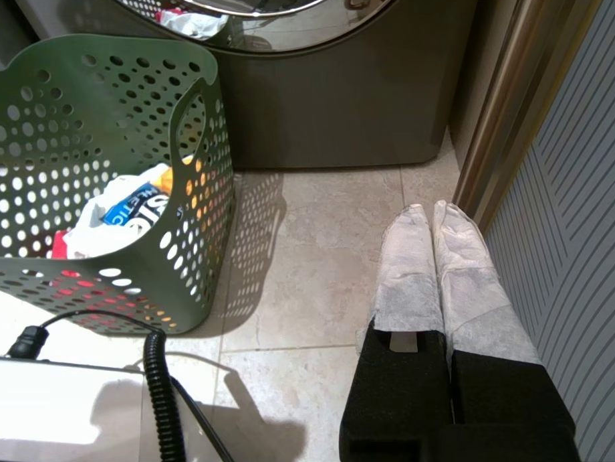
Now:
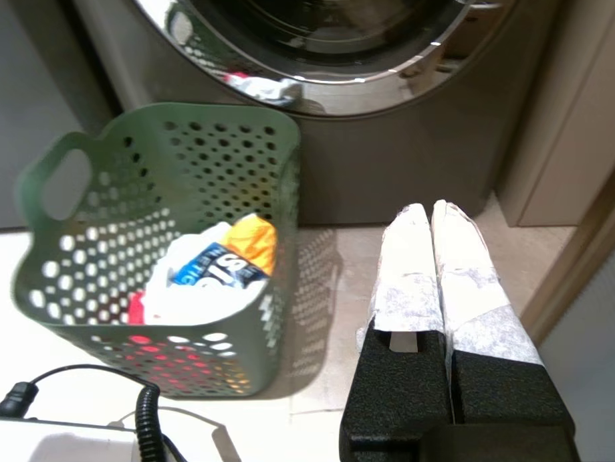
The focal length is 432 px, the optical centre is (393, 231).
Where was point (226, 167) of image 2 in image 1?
[156, 105]
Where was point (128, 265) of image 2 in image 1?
[52, 203]
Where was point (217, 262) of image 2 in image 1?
[147, 202]
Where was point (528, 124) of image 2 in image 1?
[475, 65]
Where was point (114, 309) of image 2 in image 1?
[36, 246]
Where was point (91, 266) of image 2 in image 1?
[4, 202]
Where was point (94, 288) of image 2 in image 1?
[9, 225]
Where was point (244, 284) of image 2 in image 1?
hidden
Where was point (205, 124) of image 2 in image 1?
[127, 59]
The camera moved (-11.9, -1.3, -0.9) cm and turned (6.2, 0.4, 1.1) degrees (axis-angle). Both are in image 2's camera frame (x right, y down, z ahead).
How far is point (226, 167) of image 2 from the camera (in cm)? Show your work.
Same point in image 1: (156, 105)
Lens distortion: small
Corrected for the turn = (156, 105) rotated by (-6.2, -0.4, -1.1) degrees = (156, 158)
Parallax in x = 156 − 226 = -70 px
Pixels from centre = 156 − 393 = -237 px
Depth = (focal length × move right − pixels from centre × move ahead) ÷ parallax = (432 × (-11.9) − (-237) × (-0.9)) ÷ (-70) = (-5140.8 − 213.3) ÷ (-70) = -5354.1 ÷ (-70) = 76.5 cm
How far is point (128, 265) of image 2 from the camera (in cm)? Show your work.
Same point in image 1: (52, 203)
Lens distortion: small
Corrected for the turn = (52, 203) rotated by (-6.2, -0.4, -1.1) degrees = (47, 256)
Parallax in x = 47 − 128 = -81 px
Pixels from centre = 47 − 393 = -346 px
Depth = (focal length × move right − pixels from centre × move ahead) ÷ parallax = (432 × (-11.9) − (-346) × (-0.9)) ÷ (-81) = (-5140.8 − 311.4) ÷ (-81) = -5452.2 ÷ (-81) = 67.3 cm
